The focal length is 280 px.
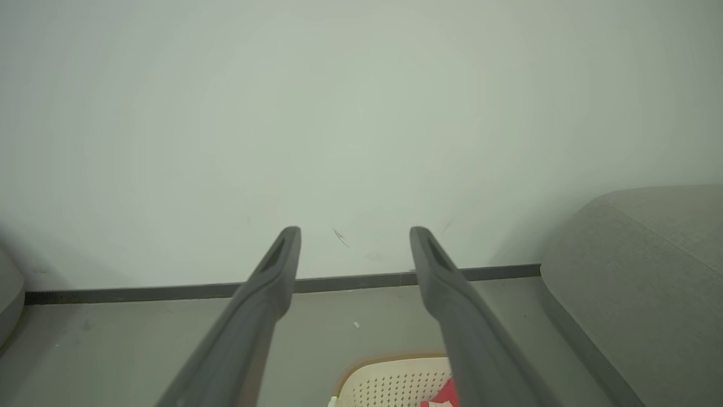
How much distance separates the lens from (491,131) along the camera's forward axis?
54.1cm

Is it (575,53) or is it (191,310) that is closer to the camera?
(575,53)

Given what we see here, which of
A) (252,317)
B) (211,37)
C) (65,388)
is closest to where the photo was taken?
(252,317)

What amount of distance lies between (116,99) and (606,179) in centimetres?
101.3

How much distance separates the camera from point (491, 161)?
0.575m

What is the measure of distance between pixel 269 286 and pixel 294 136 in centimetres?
47.5

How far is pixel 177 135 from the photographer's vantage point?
0.504 meters

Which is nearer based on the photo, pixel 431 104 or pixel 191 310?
pixel 431 104

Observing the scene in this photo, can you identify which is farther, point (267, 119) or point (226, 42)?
point (267, 119)

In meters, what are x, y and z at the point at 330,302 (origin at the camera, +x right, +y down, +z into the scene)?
(-0.076, 0.260, 0.685)

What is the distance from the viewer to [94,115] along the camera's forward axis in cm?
47.3

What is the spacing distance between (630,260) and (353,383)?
0.470m

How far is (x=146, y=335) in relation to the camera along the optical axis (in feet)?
1.952

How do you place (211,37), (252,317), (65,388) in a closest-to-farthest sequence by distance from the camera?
(252,317)
(211,37)
(65,388)

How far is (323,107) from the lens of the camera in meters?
0.498

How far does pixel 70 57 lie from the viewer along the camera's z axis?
16.66 inches

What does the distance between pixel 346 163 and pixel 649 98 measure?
0.626 meters

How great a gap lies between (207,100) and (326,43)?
230mm

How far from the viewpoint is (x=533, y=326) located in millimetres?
630

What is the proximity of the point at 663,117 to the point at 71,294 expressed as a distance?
4.751ft

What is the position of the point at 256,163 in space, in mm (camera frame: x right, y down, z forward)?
(-205, -67, 541)

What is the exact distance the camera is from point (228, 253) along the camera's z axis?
64.6 cm

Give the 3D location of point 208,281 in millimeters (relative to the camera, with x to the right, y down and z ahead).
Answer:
(-382, 211, 686)
